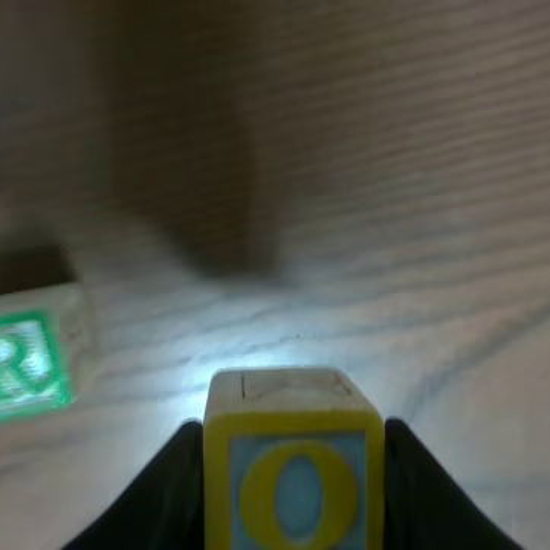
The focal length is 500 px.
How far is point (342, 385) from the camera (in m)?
0.096
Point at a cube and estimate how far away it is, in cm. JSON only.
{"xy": [295, 428], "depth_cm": 7.9}
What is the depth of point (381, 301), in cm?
16.8
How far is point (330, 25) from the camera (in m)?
0.149
